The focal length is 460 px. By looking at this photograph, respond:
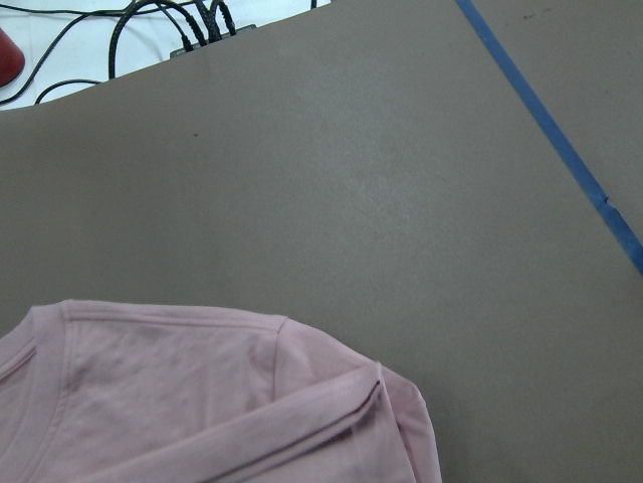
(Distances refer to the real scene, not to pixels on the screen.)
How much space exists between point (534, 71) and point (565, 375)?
199 mm

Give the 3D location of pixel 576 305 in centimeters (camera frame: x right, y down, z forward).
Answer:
(13.5, 3.5, 24.7)

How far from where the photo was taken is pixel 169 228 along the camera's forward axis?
0.962 feet

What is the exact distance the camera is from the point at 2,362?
0.267m

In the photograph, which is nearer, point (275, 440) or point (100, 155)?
point (275, 440)

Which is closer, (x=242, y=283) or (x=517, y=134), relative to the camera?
(x=242, y=283)

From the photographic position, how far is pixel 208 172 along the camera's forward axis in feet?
1.010

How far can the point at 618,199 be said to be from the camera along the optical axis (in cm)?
26.8

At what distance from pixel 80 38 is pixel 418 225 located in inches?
18.41

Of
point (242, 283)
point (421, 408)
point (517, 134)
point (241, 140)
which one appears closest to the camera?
point (421, 408)

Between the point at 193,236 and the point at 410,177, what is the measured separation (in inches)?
5.52

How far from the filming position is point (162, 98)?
0.339 metres

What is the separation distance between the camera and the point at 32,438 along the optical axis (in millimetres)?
248

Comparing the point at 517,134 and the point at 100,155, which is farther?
the point at 100,155

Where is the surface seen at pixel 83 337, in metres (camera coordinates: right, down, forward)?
(-0.138, 0.056, 0.268)

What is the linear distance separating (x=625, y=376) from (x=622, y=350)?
13 mm

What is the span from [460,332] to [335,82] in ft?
0.626

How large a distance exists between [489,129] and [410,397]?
0.175m

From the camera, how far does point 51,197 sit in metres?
0.313

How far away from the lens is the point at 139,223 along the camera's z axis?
0.297 meters

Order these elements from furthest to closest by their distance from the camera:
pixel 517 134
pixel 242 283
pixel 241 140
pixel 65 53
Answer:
pixel 65 53 > pixel 241 140 > pixel 517 134 > pixel 242 283

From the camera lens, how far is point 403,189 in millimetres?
287

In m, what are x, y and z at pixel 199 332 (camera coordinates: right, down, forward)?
(-0.069, 0.052, 0.261)
